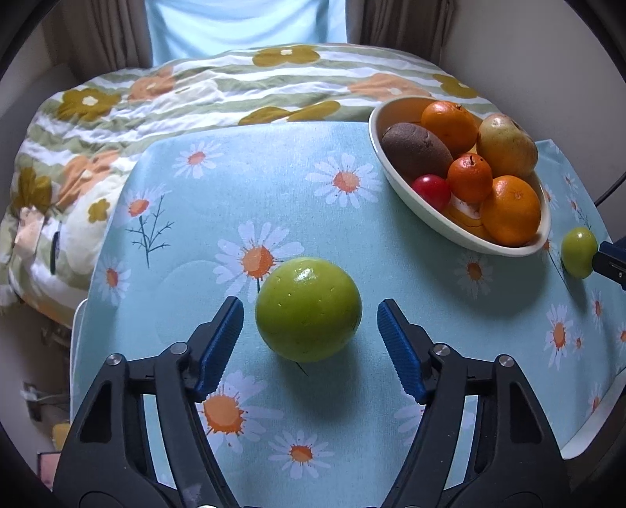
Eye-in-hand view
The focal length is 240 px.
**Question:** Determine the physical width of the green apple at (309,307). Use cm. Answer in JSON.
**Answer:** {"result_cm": 4.7}

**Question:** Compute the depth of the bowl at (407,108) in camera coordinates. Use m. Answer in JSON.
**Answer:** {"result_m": 0.213}

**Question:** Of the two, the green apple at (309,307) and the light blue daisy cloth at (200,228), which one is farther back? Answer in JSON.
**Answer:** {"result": "light blue daisy cloth"}

